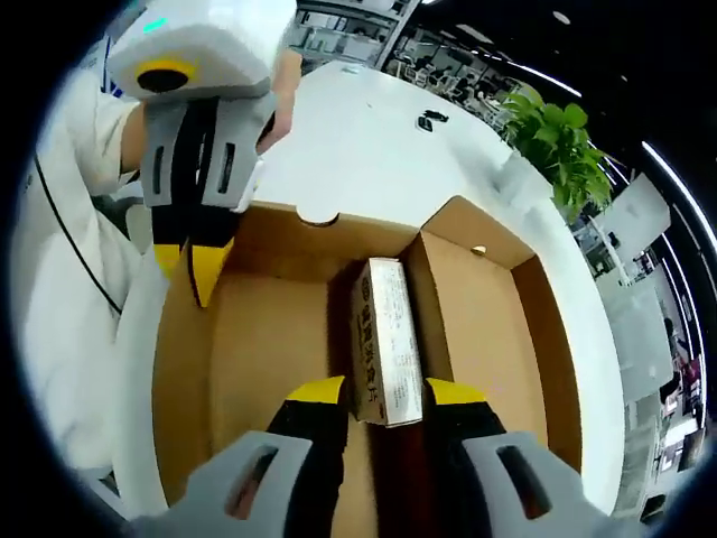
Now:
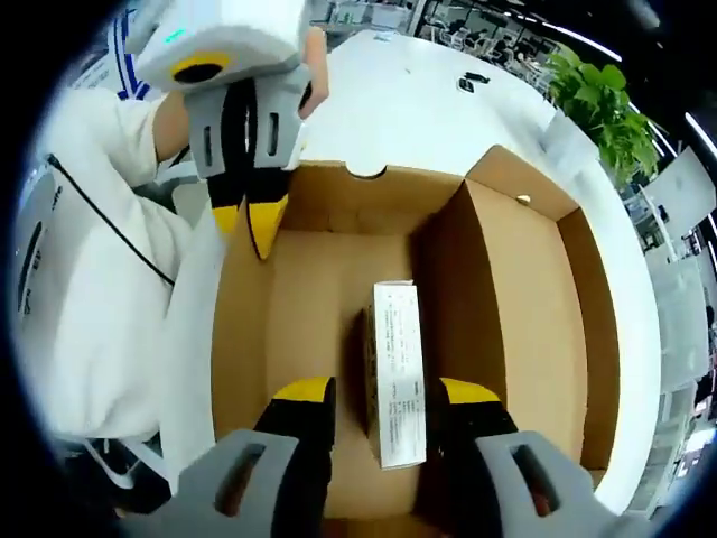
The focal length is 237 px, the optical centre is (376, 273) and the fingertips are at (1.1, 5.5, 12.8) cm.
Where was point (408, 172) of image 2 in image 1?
[361, 221]
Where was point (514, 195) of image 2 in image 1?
[470, 246]
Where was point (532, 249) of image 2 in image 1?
[487, 300]
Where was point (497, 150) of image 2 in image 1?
[455, 202]
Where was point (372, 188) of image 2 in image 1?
[323, 235]
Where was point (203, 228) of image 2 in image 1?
[149, 259]
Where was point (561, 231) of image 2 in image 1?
[516, 279]
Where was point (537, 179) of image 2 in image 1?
[494, 230]
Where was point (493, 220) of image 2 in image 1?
[447, 272]
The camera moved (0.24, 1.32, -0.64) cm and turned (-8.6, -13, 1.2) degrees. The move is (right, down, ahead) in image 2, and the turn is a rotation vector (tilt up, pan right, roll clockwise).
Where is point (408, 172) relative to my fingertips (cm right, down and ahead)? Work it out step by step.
In image 1: (361, 221)
Lens distortion: small
With the camera's turn undone = (361, 221) rotated by (8.6, 13, -1.2) degrees = (414, 181)
Parallax in y = 181 - 172 = 9 px, too small to triangulate
Depth ≈ 15.4 cm
Right of the camera ≈ 2.2 cm
Down from the camera ≈ -7.1 cm
From the fingertips = (right, down, depth) - fingertips = (2.2, -7.1, 15.4) - (1.1, 5.5, 12.8) = (1.1, -12.6, 2.6) cm
Is that point where the fingertips would close? no
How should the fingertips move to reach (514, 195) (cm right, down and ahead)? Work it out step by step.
In image 1: (470, 246)
Lens distortion: too large to triangulate
Depth ≈ 17.1 cm
Right of the camera ≈ 11.9 cm
Down from the camera ≈ -6.7 cm
From the fingertips = (right, down, depth) - fingertips = (11.9, -6.7, 17.1) - (1.1, 5.5, 12.8) = (10.8, -12.2, 4.3) cm
Is that point where the fingertips would close? no
